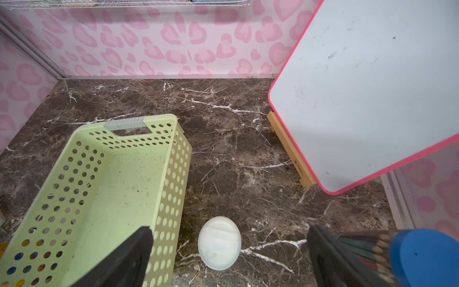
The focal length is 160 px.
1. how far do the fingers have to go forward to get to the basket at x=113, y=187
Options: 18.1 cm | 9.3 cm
18.1 cm
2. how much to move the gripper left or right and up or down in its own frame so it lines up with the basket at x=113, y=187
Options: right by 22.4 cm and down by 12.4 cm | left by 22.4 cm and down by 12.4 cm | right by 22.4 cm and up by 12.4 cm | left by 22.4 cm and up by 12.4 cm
left by 22.4 cm and down by 12.4 cm
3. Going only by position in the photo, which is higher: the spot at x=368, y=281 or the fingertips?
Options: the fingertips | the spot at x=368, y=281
the fingertips
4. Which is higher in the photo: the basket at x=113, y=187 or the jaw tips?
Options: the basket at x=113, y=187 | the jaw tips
the basket at x=113, y=187
